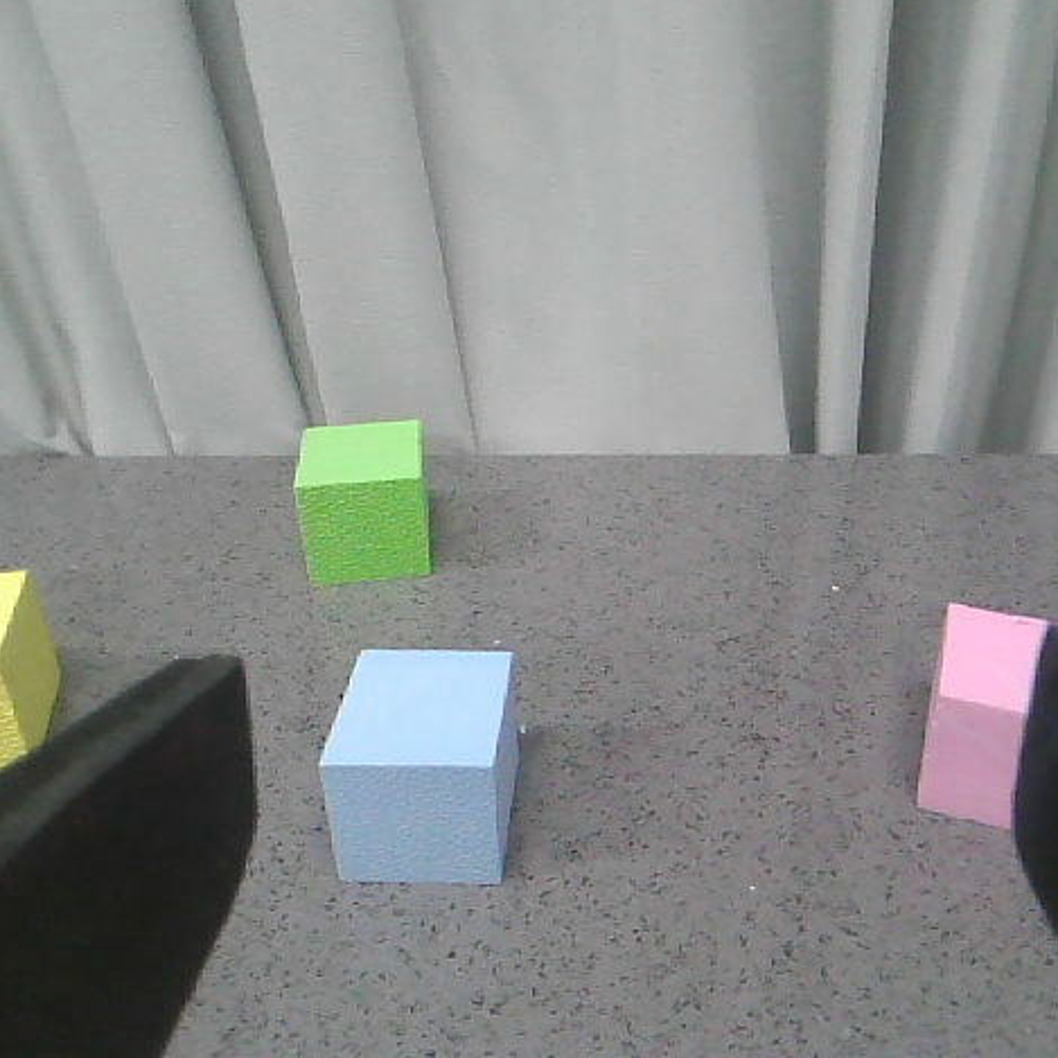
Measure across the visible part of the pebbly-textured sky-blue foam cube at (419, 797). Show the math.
Real size ≈ 8.4 cm
Endpoints: (419, 650), (419, 883)
Size in the image = 883 − 650 = 233 px
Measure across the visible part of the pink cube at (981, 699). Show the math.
Real size ≈ 8.1 cm
Endpoints: (960, 815), (998, 613)
Size in the image = √((998 − 960)² + (815 − 613)²) = 206 px
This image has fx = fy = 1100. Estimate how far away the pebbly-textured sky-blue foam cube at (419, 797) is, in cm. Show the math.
Depth = focal length × real size ÷ size in the image = 1100 × 8.4 ÷ 233 = 39.7 cm
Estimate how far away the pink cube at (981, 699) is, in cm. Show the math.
Depth = focal length × real size ÷ size in the image = 1100 × 8.1 ÷ 206 = 43.3 cm
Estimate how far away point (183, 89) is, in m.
0.583
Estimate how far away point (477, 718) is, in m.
0.400
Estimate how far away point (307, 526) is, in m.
0.549
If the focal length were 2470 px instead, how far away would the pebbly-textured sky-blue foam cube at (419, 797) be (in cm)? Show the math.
Depth = focal length × real size ÷ size in the image = 2470 × 8.4 ÷ 233 = 89.0 cm
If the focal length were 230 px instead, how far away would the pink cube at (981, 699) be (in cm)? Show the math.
Depth = focal length × real size ÷ size in the image = 230 × 8.1 ÷ 206 = 9.0 cm
